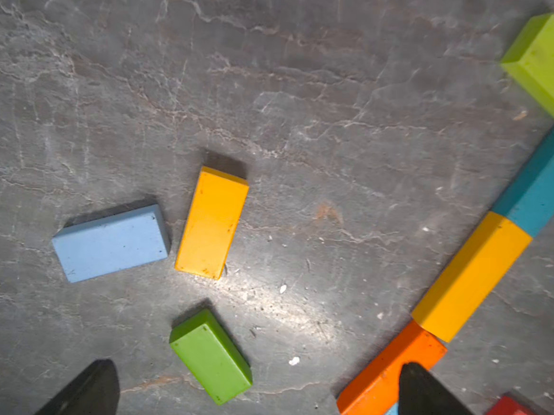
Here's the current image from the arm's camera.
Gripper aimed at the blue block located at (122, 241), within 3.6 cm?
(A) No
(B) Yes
(A) No

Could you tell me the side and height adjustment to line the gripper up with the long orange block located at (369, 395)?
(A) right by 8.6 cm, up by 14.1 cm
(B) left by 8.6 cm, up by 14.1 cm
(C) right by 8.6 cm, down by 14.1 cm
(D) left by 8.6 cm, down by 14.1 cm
(C) right by 8.6 cm, down by 14.1 cm

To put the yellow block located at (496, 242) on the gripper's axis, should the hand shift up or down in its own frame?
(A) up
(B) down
(B) down

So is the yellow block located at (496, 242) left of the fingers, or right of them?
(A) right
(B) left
(A) right

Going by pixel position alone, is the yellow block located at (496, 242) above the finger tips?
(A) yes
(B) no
(A) yes

